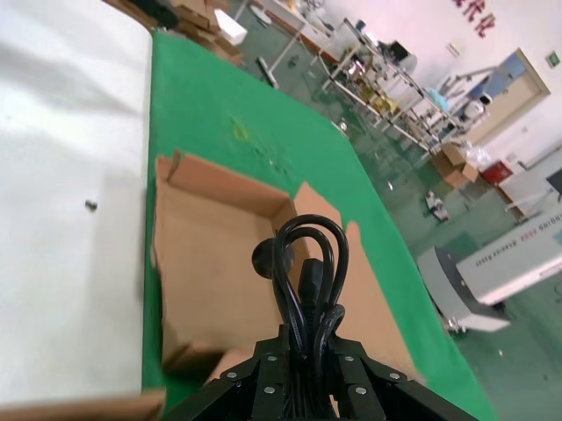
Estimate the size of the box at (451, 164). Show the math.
Physical size ≈ 60.7 cm
Edge pixels: (440, 151), (466, 182)
Apparent size = √((466 - 440)² + (182 - 151)²) = 40 px
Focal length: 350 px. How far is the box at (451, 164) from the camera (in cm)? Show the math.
Distance = focal length · physical size / apparent size = 350 · 60.7 / 40 = 531.1 cm
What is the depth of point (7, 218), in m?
0.310
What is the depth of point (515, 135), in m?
6.077
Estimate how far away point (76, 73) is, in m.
0.492
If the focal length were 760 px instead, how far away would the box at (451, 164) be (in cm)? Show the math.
Distance = focal length · physical size / apparent size = 760 · 60.7 / 40 = 1153.3 cm
